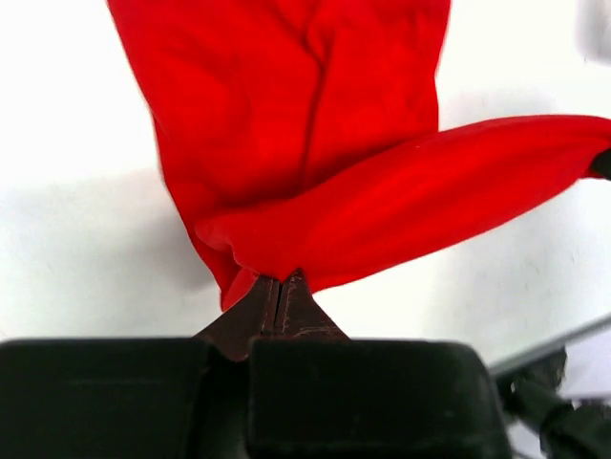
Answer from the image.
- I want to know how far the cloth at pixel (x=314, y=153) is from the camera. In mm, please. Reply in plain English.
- About 302mm from the camera.
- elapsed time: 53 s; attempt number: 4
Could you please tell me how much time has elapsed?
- The elapsed time is 53 seconds.
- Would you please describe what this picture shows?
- A dark gripper is holding a piece of red fabric over a white surface, with part of the fabric stretched out to the right towards another dark object at the edge.
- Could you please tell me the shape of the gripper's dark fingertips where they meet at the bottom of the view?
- Tapered, roughly triangular
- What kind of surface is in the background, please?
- A plain white surface
